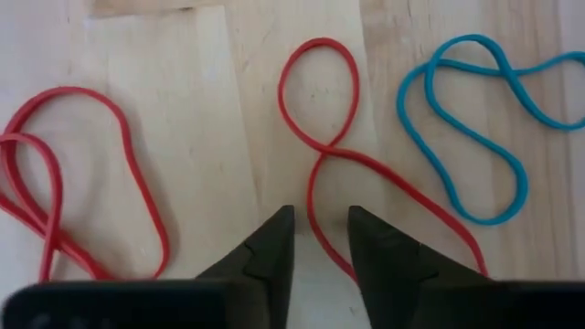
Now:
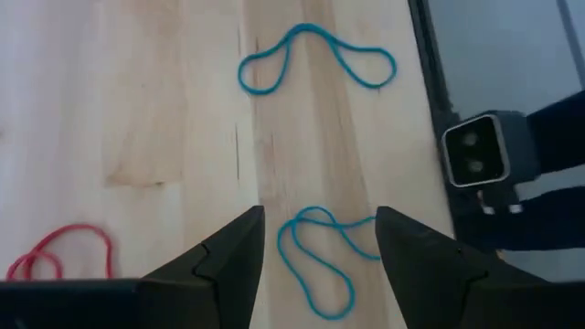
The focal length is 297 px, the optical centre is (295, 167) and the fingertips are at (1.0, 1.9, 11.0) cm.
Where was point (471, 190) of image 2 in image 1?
out of view
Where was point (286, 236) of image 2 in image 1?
[414, 93]
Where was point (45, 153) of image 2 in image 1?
out of view
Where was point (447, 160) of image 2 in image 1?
out of view
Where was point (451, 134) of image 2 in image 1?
out of view
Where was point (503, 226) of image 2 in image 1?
out of view
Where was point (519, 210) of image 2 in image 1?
out of view
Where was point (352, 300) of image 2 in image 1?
[519, 196]
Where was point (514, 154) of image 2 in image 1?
out of view
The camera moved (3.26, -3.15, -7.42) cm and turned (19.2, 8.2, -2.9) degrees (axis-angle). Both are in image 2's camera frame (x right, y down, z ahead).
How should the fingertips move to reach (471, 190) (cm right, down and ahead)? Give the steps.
In image 1: out of view, so can't triangulate
Estimated depth: about 21.1 cm
Right of the camera = (x - centre x) * depth / focal length = (471 - 295) * 21.1 / 297 = 12.5 cm
Down from the camera = (y - centre y) * depth / focal length = (190 - 167) * 21.1 / 297 = 1.6 cm
Offset = (right, down, depth) - fingertips = (12.5, 1.6, 21.1) - (1.0, 1.9, 11.0) = (11.5, -0.3, 10.1) cm
If I closed now, would that point be between the fingertips? no
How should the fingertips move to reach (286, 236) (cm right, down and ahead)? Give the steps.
In image 1: (414, 93)
Lens distortion: small
Without the rotation = (414, 93) rotated by (-19.2, -8.2, 2.9) degrees = (366, 200)
Shift in x = 366 - 286 = 80 px
Pixels from centre = 366 - 295 = 71 px
Depth = (focal length * move right - pixels from centre * move ahead) / shift = (297 * 3.26 - 71 * (-7.42)) / 80 = (968.22 - (-526.82)) / 80 = 1495.04 / 80 = 18.7 cm
Right of the camera = (x - centre x) * depth / focal length = (286 - 295) * 18.7 / 297 = -0.6 cm
Down from the camera = (y - centre y) * depth / focal length = (236 - 167) * 18.7 / 297 = 4.3 cm
Offset = (right, down, depth) - fingertips = (-0.6, 4.3, 18.7) - (1.0, 1.9, 11.0) = (-1.6, 2.4, 7.7) cm
If I closed now, would that point be between the fingertips? no
